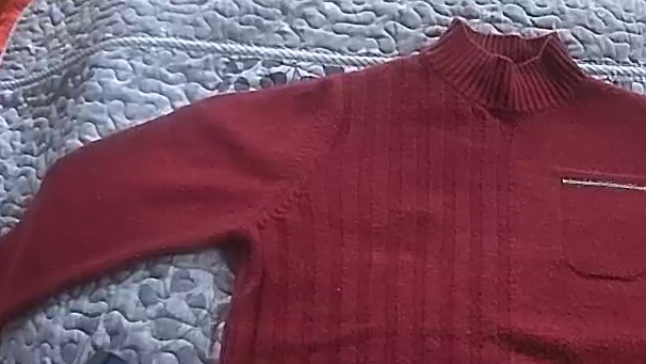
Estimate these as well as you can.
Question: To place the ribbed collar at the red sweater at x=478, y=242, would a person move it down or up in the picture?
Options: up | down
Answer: down

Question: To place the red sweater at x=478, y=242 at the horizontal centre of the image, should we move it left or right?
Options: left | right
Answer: left

